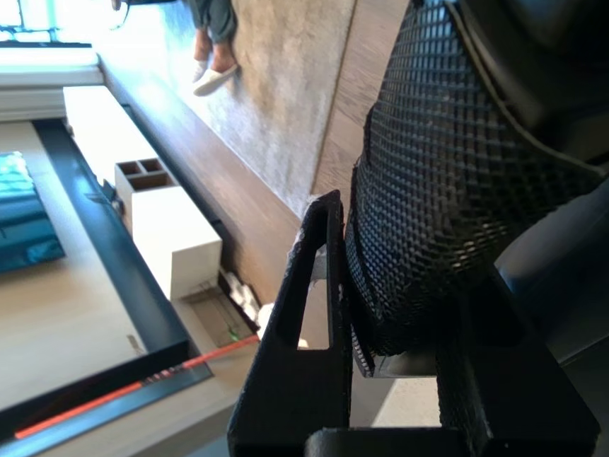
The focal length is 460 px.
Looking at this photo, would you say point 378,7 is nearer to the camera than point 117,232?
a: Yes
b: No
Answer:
a
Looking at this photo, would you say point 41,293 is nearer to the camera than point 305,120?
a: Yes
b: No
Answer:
b
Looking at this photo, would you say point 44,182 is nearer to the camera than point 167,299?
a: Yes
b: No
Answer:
b
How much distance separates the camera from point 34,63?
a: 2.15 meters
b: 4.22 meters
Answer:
b
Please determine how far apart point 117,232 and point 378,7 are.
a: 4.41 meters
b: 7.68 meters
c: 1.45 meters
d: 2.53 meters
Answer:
d
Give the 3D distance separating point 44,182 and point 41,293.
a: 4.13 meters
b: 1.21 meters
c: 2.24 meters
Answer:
b
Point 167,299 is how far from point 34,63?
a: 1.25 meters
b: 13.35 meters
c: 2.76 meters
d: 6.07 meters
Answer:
c
